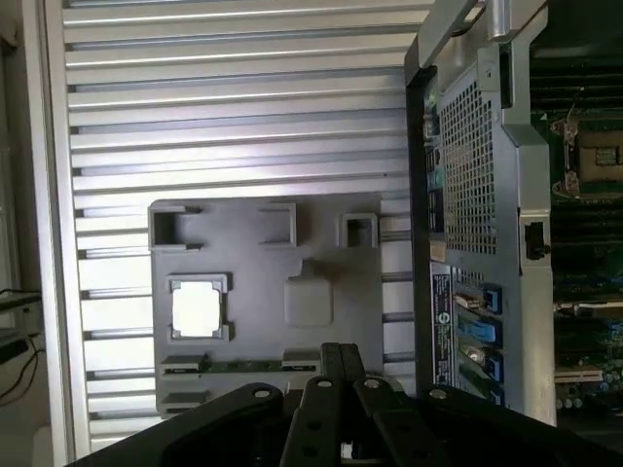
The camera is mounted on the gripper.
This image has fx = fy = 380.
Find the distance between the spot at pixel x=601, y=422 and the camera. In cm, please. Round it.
34 centimetres
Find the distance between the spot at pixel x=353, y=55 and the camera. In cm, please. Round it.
36 centimetres
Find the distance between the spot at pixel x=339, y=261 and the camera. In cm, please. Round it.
36 centimetres
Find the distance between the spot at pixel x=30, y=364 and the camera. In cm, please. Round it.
119 centimetres
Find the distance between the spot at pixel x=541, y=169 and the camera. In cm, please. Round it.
19 centimetres
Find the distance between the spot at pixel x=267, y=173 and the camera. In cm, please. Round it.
36 centimetres
